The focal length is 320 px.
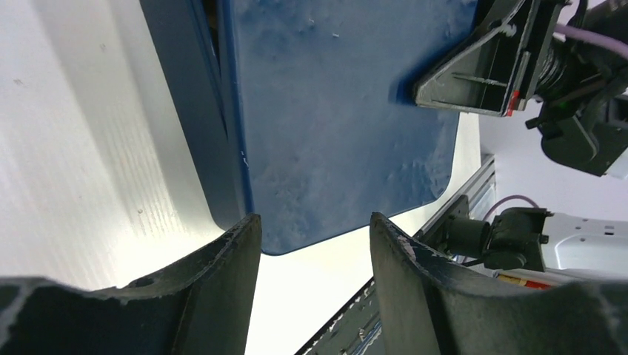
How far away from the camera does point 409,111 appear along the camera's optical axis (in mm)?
233

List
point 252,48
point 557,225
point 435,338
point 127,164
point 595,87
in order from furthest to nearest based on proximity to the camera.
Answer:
point 557,225
point 595,87
point 127,164
point 252,48
point 435,338

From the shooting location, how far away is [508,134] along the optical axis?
0.708m

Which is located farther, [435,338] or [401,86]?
[401,86]

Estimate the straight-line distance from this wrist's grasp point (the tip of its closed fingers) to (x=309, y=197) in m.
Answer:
0.052

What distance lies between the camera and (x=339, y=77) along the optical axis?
189mm

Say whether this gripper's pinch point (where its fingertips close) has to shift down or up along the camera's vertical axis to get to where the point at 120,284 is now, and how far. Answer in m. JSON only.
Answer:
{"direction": "down", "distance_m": 0.045}

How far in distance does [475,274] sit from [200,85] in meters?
0.158

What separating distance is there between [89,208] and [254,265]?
0.114m

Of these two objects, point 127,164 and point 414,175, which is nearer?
point 127,164

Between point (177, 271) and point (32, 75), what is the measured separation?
14.9cm

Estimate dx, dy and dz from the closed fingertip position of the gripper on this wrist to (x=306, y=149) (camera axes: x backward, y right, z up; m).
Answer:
(-0.041, -0.006, 0.036)

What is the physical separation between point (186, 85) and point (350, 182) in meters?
0.118

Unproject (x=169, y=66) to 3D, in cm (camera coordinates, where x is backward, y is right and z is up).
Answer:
(-19.0, -9.0, 6.7)

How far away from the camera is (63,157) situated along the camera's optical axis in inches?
6.56

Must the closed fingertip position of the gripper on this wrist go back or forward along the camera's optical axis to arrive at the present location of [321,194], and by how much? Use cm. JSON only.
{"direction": "forward", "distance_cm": 5.5}

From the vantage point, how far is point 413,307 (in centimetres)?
8.1

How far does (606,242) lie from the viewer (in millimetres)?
381

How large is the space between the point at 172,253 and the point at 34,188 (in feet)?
0.273

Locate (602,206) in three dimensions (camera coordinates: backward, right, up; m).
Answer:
(-0.645, 0.577, -0.057)

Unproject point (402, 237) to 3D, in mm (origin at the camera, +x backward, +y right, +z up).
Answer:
(-111, 29, -21)

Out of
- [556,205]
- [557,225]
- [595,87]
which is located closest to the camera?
[595,87]

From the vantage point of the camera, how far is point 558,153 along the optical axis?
315 mm

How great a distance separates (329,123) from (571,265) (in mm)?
408

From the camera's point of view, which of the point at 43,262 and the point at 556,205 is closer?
the point at 43,262

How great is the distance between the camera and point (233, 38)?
0.151 metres

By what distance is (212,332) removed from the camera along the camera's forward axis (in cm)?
7.9
